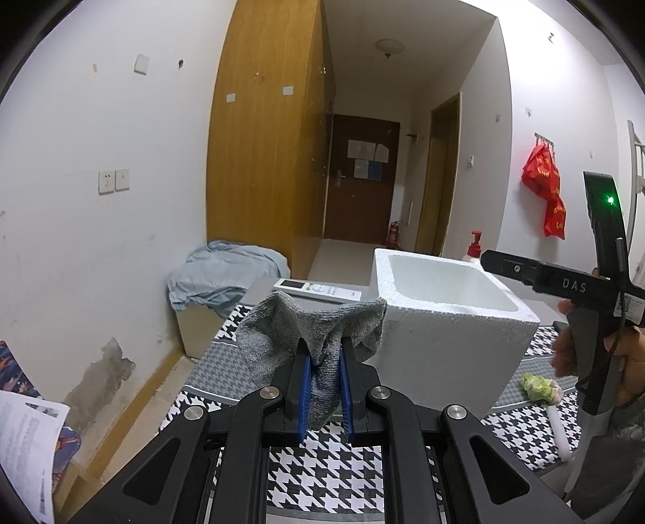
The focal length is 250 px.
**Question:** whether the grey knitted cloth near (282, 331) is farther from the viewer than the black-and-white houndstooth cover near (323, 472)
True or false?
**Answer:** False

**Question:** Can you tell how far the white foam box near (452, 335) is from the camera in centimeters? Digits only.
**Answer:** 19

**Question:** What's the depth to the surface at (463, 219) in centimeters? Digits only.
**Answer:** 173

**Question:** Estimate how far from the lens the surface at (509, 239) is. Use centimeters. Digits only.
**Answer:** 123

